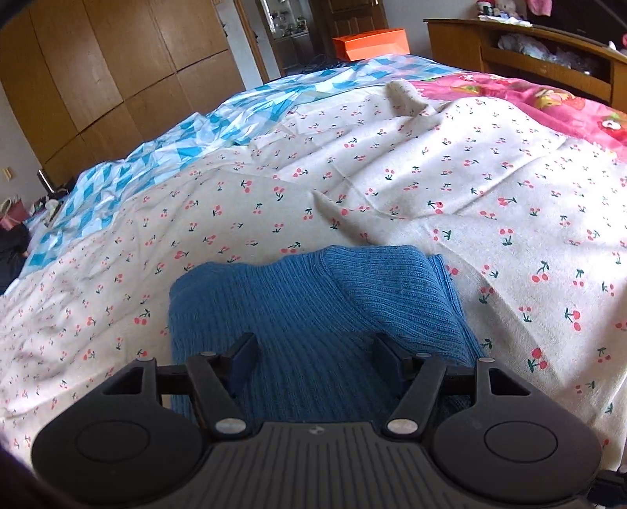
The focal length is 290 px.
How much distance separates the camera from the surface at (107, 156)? Somewhere near 163.0 cm.
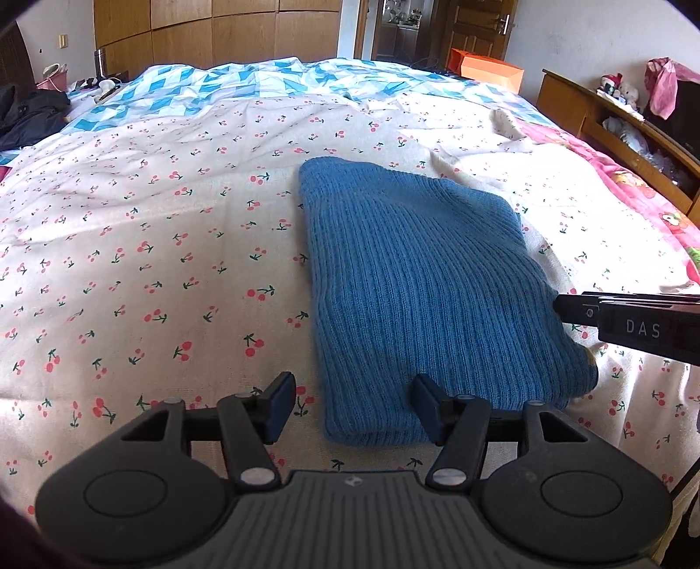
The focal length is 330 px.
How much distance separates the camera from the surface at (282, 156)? Somewhere near 34.5 cm.
